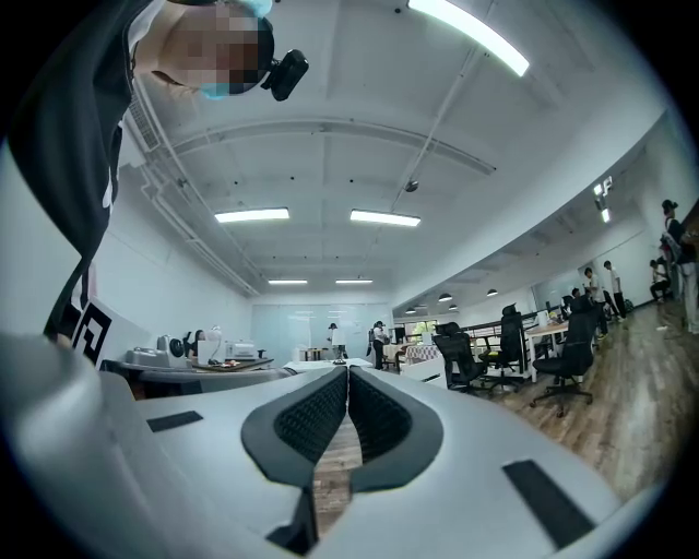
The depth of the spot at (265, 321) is 5.583 metres.
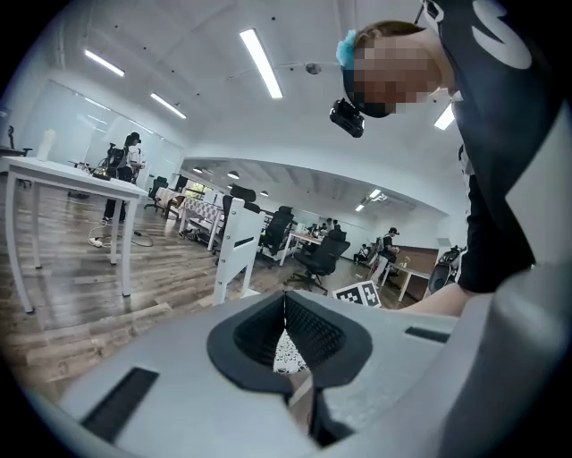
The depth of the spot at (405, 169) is 2.173 metres.
